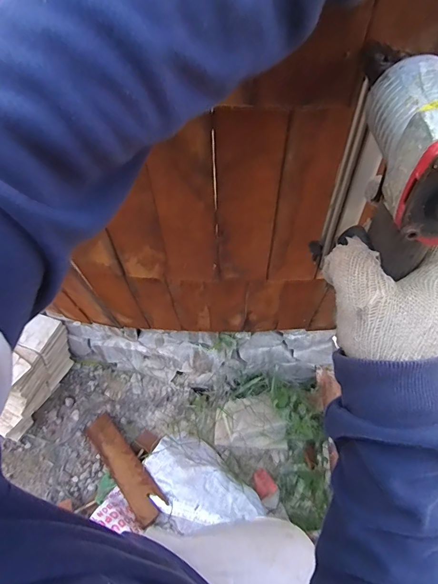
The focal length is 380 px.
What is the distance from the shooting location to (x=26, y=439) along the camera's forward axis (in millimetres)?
1137

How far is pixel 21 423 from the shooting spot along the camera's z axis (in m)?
1.135

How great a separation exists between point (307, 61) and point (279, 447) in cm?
100.0

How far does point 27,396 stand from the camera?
102.0 centimetres

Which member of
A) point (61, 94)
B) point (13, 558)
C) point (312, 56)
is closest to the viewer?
point (61, 94)

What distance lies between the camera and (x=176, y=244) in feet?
1.846

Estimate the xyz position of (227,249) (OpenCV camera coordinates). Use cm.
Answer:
(1.2, -6.3, 56.8)

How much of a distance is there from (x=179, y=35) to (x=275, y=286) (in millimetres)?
595

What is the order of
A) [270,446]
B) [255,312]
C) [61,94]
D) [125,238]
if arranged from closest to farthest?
[61,94]
[125,238]
[255,312]
[270,446]

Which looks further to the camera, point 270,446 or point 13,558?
point 270,446

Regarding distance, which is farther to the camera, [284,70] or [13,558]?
[284,70]

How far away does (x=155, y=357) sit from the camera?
3.722 ft

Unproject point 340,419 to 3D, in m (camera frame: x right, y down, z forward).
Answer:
(0.088, 0.093, 0.277)

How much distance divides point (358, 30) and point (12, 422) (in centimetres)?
120.0

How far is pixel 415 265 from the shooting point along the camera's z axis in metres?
0.247

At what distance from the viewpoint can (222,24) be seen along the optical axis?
0.177 meters

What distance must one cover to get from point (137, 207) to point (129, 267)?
141 mm

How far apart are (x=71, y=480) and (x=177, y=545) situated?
0.645m

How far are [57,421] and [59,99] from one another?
119.5 centimetres

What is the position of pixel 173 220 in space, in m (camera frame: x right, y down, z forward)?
(-0.063, -0.097, 0.521)

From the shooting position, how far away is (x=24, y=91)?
0.516ft

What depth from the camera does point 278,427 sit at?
1.097m

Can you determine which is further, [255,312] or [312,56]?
[255,312]
